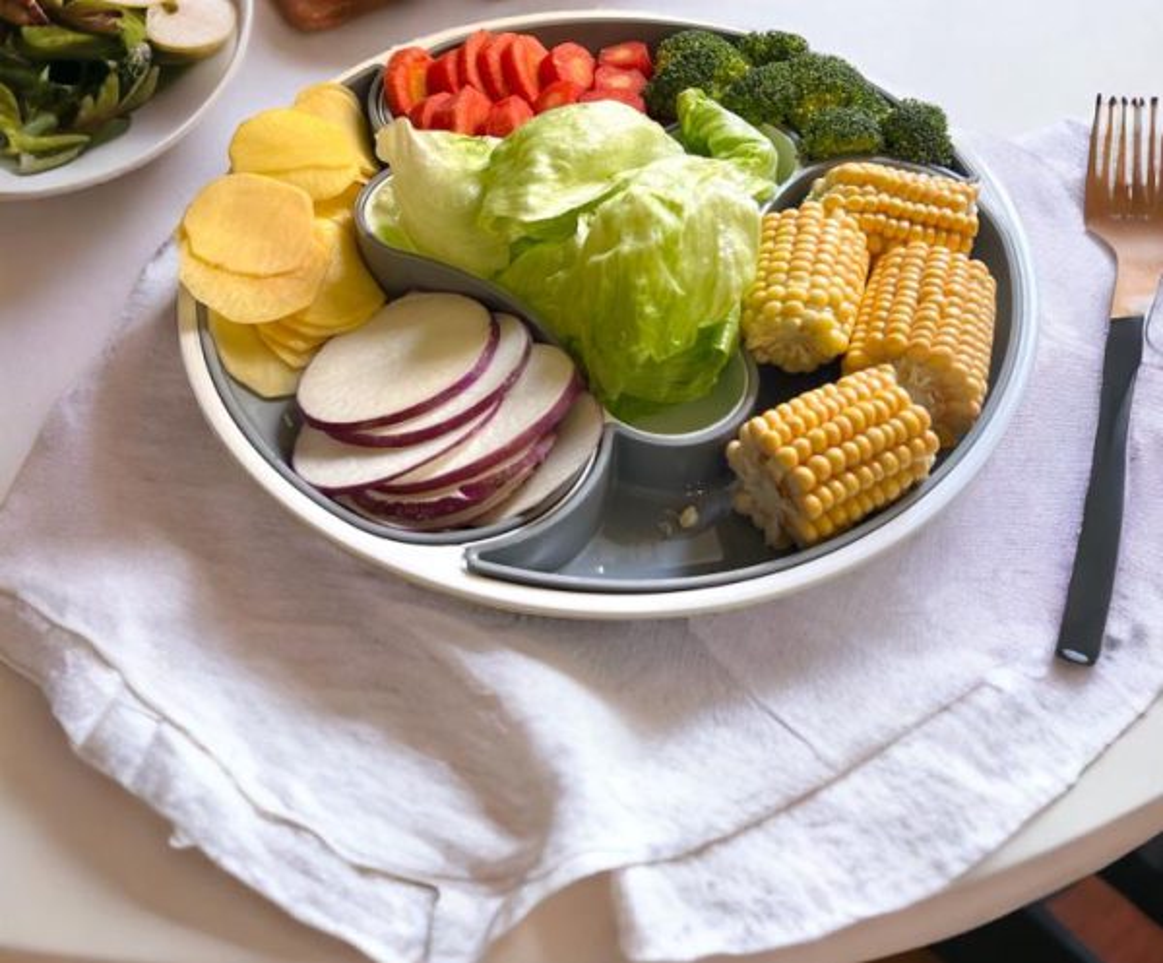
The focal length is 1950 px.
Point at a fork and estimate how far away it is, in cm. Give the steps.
Position in the image: (1131, 305)
Opposite edges: (1088, 661), (1138, 99)
Span in pixels = √((1138 − 1088)² + (661 − 99)²) = 564 px
True span ≈ 20.6 cm
Distance from the camera = focal length × true span ÷ span in pixels = 1950 × 20.6 ÷ 564 = 71.2 cm
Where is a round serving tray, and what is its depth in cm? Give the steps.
Position in the image: (632, 460)
Opposite edges: (243, 465), (1010, 413)
Span in pixels = √((1010 − 243)² + (465 − 413)²) = 769 px
True span ≈ 25.3 cm
Distance from the camera = focal length × true span ÷ span in pixels = 1950 × 25.3 ÷ 769 = 64.2 cm
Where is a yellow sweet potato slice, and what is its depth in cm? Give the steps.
Position in the image: (254, 289)
Opposite edges: (187, 287), (322, 281)
Span in pixels = √((322 − 187)² + (287 − 281)²) = 135 px
True span ≈ 4.6 cm
Distance from the camera = focal length × true span ÷ span in pixels = 1950 × 4.6 ÷ 135 = 66.4 cm
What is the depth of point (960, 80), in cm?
81.2
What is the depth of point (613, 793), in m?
0.57
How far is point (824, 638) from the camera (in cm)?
61.2
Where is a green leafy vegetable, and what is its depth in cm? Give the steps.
Position in the image: (596, 233)
Opposite edges: (378, 148), (747, 283)
Span in pixels = √((747 − 378)² + (283 − 148)²) = 393 px
True span ≈ 13.3 cm
Distance from the camera = focal length × true span ÷ span in pixels = 1950 × 13.3 ÷ 393 = 66.0 cm
